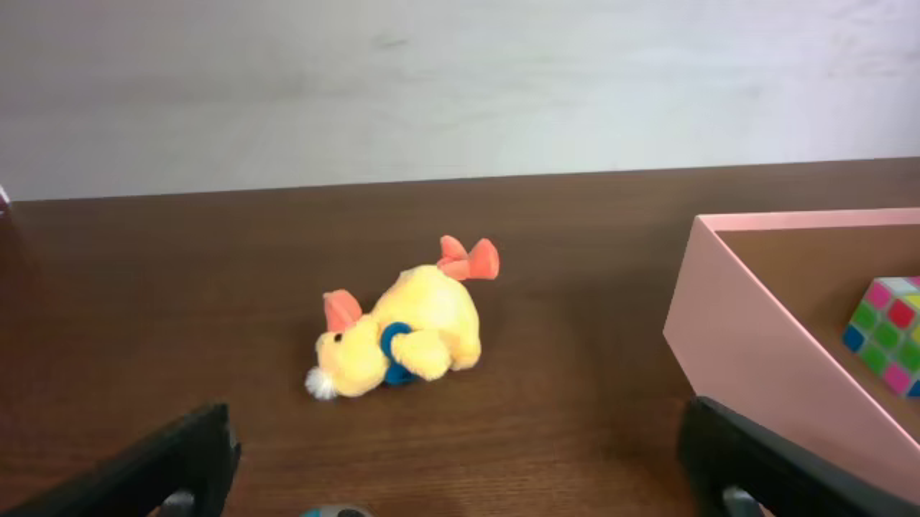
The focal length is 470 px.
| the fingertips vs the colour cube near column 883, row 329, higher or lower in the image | lower |
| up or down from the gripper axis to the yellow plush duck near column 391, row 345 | down |
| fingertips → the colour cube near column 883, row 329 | 35.7 cm |
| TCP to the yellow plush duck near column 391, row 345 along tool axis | 17.2 cm |
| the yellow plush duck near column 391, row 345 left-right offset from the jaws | 4.5 cm to the left |
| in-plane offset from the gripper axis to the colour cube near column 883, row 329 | 28.4 cm to the right, then 10.7 cm down |
